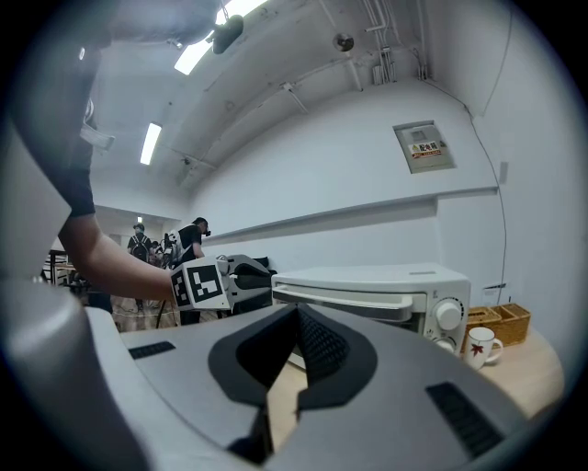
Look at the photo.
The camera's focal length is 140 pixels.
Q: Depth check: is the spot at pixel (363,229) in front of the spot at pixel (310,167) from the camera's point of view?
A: yep
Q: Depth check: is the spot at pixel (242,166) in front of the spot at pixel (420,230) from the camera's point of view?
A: nope
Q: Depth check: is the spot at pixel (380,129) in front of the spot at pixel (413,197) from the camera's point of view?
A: nope
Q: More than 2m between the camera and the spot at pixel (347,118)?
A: nope
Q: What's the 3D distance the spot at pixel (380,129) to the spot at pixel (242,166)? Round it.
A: ~2.1m
